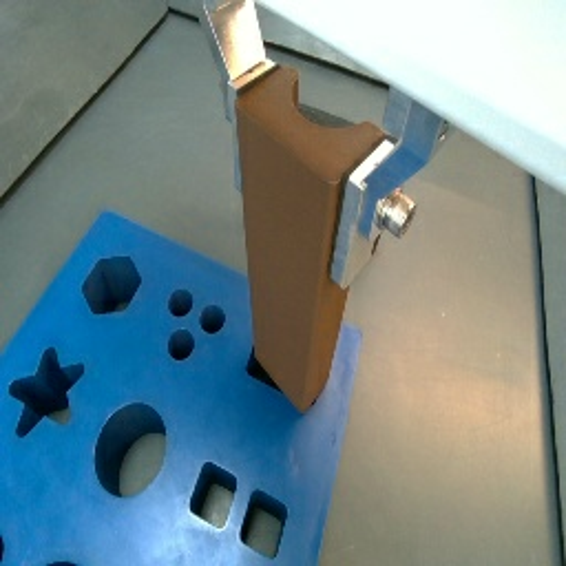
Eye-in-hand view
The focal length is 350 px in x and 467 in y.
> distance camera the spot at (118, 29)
approximately 45.0 centimeters
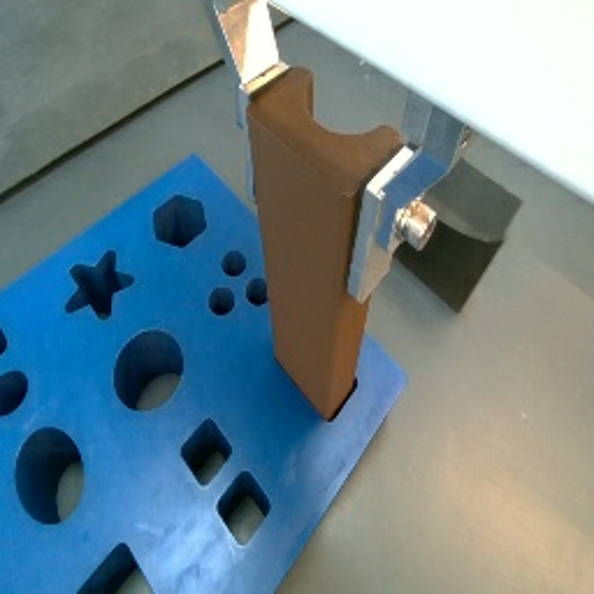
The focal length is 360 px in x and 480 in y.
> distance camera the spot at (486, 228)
approximately 35.7 centimeters
